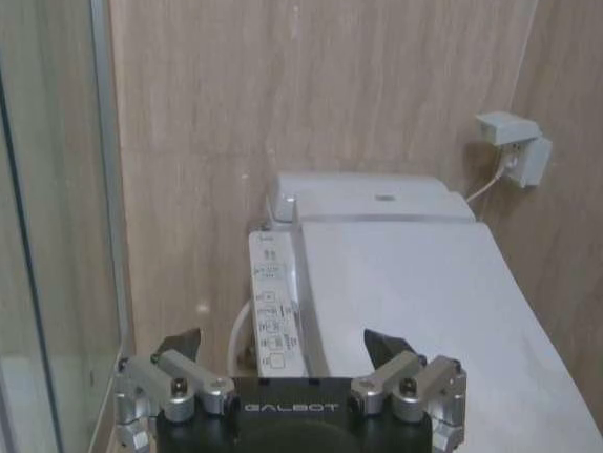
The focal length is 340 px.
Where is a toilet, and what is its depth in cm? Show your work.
Pixel: (389, 255)
Endpoints: (253, 326), (540, 326)
Size in pixels = 540 - 253 = 287 px
Physical size ≈ 47.4 cm
Distance from the camera = focal length * physical size / size in pixels = 340 * 47.4 / 287 = 56.2 cm
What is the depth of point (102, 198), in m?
0.830
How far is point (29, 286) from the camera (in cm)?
52.3
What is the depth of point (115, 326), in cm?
93.6
